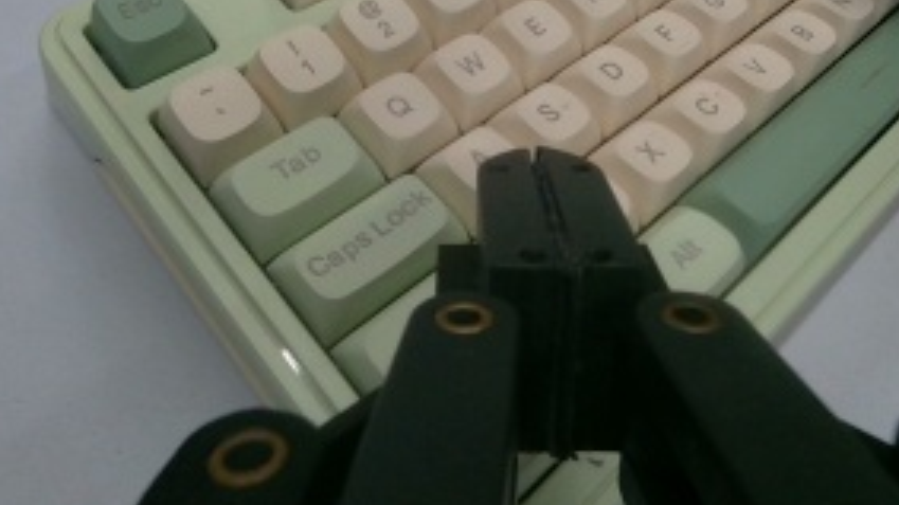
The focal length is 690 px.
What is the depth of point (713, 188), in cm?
13.5
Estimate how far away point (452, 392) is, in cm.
6.2
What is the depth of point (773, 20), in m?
0.167
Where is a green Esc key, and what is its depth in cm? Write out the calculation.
Pixel: (150, 36)
Opposite edges: (99, 49), (187, 5)
Span in pixels = √((187 − 99)² + (49 − 5)²) = 98 px
Actual span ≈ 1.9 cm
Distance from the camera = focal length × actual span / span in pixels = 690 × 1.9 / 98 = 13.4 cm
